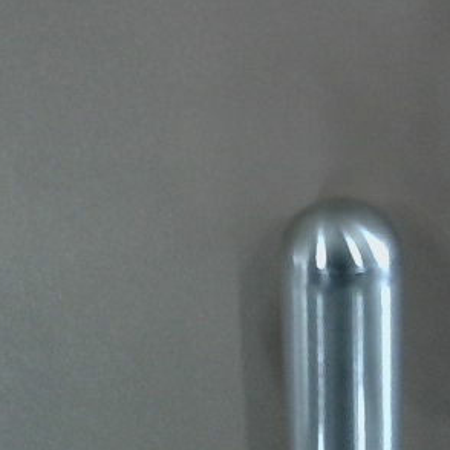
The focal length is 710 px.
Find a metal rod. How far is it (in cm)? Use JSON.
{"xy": [343, 268], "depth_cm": 14.7}
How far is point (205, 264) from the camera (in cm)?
15.8
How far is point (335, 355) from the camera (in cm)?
15.1
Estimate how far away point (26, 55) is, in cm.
14.5
